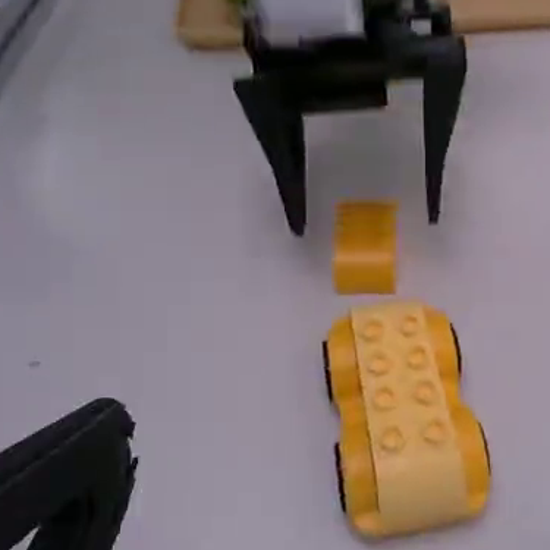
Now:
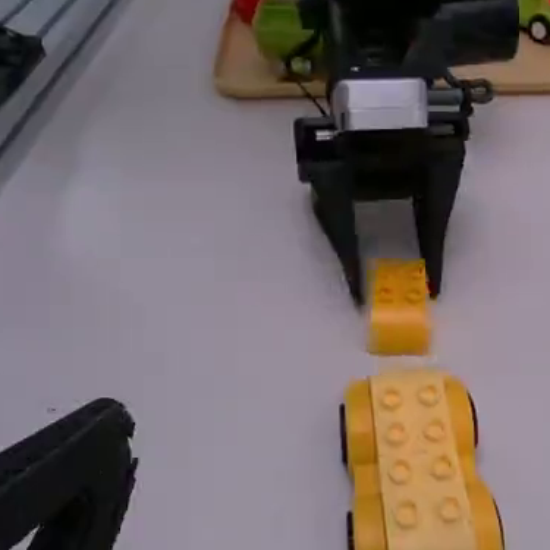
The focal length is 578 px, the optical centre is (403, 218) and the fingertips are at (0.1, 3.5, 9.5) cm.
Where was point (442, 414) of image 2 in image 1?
[423, 341]
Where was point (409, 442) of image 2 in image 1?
[392, 370]
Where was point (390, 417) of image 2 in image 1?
[372, 347]
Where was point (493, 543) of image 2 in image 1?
[479, 462]
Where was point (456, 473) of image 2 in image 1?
[440, 396]
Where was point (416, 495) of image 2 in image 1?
[401, 420]
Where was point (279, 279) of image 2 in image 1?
[253, 228]
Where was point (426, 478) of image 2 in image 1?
[410, 404]
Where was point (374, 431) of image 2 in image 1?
[357, 363]
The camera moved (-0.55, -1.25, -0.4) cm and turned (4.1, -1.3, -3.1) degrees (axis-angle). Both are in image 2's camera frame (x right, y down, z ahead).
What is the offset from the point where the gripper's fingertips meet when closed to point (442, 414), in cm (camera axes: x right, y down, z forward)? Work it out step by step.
Same point in image 1: (423, 341)
Lens distortion: small
With the camera's turn undone = (423, 341) rotated by (-4.1, 1.3, 3.1) degrees = (429, 386)
Parallax in y = 386 - 414 = -28 px
Pixels from centre = 386 - 218 = 168 px
Depth = (focal length * move down - pixels from centre * move ahead) / parallax = (578 * (-1.25) - 168 * (-0.4)) / (-28) = (-722.5 - (-67.2)) / (-28) = -655.3 / (-28) = 23.4 cm
Right of the camera = (x - centre x) * depth / focal length = (442 - 403) * 23.4 / 578 = 1.6 cm
Down from the camera = (y - centre y) * depth / focal length = (414 - 218) * 23.4 / 578 = 7.9 cm
Offset = (right, down, depth) - fingertips = (1.6, 7.9, 23.4) - (0.1, 3.5, 9.5) = (1.5, 4.4, 13.9) cm
Between the fingers? no
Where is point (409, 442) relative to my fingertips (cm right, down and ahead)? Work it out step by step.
Same point in image 1: (392, 370)
Lens distortion: small
With the camera's turn undone = (392, 370) rotated by (-4.1, 1.3, 3.1) degrees = (396, 415)
Parallax in y = 415 - 442 = -27 px
Pixels from centre = 415 - 218 = 197 px
Depth = (focal length * move down - pixels from centre * move ahead) / parallax = (578 * (-1.25) - 197 * (-0.4)) / (-27) = (-722.5 - (-78.8)) / (-27) = -643.7 / (-27) = 23.8 cm
Right of the camera = (x - centre x) * depth / focal length = (409 - 403) * 23.8 / 578 = 0.2 cm
Down from the camera = (y - centre y) * depth / focal length = (442 - 218) * 23.8 / 578 = 9.2 cm
Offset = (right, down, depth) - fingertips = (0.2, 9.2, 23.8) - (0.1, 3.5, 9.5) = (0.1, 5.7, 14.3) cm
Between the fingers? no
